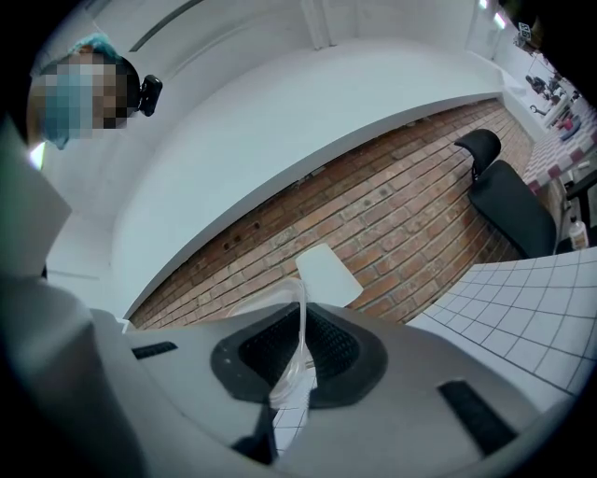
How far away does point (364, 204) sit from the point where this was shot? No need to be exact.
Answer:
It's roughly 53 cm from the lens.
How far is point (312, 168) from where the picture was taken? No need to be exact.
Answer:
About 55 cm from the camera.
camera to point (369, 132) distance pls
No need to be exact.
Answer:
Estimated at 48 cm.
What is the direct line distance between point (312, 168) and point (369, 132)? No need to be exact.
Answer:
30 cm
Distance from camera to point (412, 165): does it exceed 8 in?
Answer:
Yep
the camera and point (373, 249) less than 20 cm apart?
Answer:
Nope
